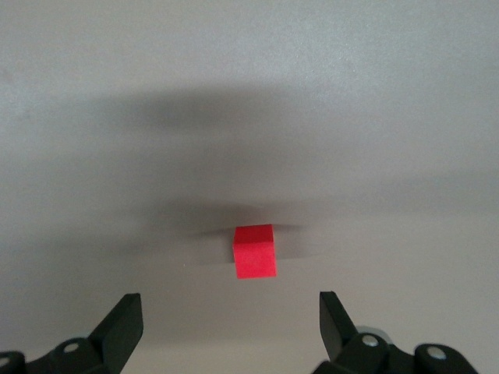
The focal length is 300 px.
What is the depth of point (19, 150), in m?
0.27
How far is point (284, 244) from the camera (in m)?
0.29
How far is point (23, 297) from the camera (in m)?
0.32
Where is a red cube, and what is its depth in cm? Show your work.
Position in the image: (253, 248)
Edge pixels: (252, 226), (256, 277)
Size in the image = sqrt((256 - 252)**2 + (277 - 226)**2) = 51 px
True size ~ 4.6 cm
Distance from the camera = focal length * true size / size in the image = 300 * 4.6 / 51 = 27.1 cm
